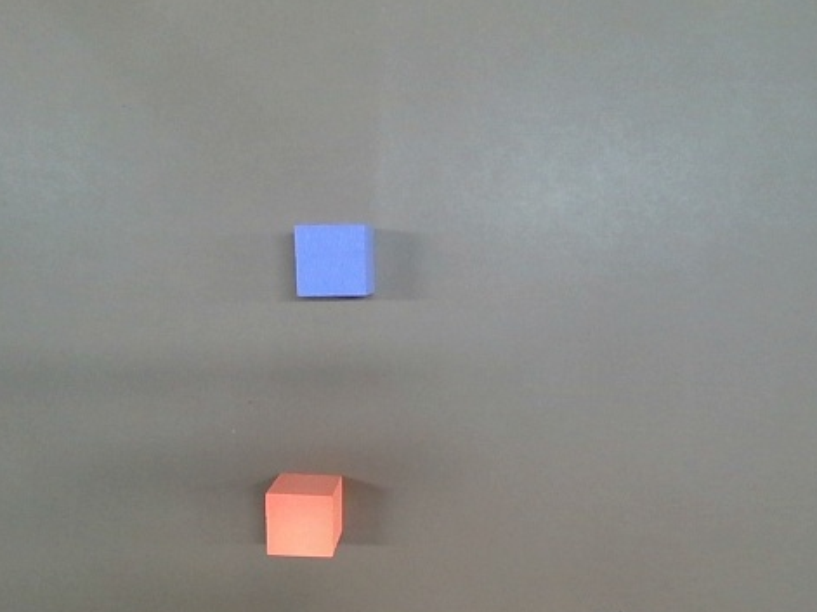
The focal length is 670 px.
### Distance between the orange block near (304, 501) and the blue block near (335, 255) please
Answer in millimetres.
226 millimeters

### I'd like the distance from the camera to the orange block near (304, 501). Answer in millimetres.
618 millimeters

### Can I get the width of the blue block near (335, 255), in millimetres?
66 millimeters

